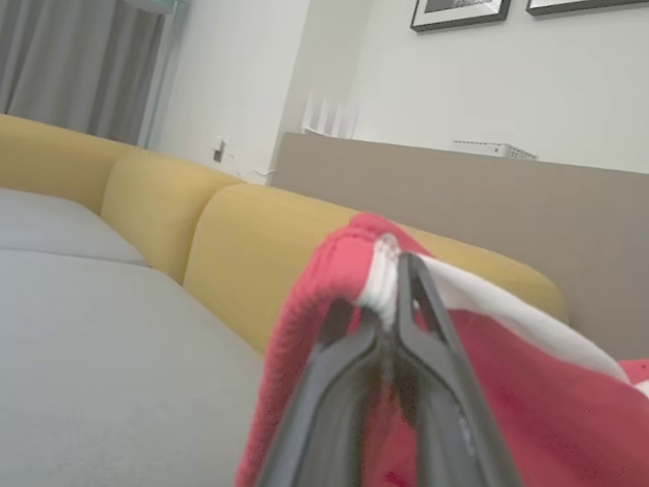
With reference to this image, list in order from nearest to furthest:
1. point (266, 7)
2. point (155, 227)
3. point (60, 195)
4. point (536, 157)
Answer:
point (536, 157)
point (155, 227)
point (266, 7)
point (60, 195)

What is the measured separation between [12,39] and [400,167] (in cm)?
292.0

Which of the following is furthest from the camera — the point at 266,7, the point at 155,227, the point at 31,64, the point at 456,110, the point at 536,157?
the point at 31,64

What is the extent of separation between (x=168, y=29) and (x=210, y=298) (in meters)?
2.633

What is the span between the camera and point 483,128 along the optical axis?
1.469 metres

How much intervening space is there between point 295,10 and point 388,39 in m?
0.405

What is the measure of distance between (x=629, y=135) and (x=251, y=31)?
5.817 feet

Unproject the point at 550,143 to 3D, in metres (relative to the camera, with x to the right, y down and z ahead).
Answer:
(0.596, -0.261, 1.270)

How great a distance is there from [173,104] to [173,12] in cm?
61.4

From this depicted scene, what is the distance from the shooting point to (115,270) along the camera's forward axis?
4.633ft

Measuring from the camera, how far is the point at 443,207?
46.81 inches

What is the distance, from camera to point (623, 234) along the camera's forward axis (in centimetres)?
82.1

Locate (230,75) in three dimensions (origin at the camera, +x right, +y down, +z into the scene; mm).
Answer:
(-443, -803, 2466)

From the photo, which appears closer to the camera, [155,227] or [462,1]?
[462,1]

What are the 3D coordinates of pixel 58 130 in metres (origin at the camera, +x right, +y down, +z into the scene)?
(-1.312, -0.564, 2.651)

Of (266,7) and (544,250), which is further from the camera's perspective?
(266,7)

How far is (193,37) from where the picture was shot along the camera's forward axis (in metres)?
3.007

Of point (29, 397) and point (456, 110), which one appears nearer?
point (29, 397)

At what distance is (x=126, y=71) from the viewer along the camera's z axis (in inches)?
139.21

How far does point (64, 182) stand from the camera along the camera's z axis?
260.0 cm

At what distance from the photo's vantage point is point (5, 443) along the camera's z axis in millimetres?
598

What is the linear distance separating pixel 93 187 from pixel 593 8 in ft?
7.702

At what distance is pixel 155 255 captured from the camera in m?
1.850
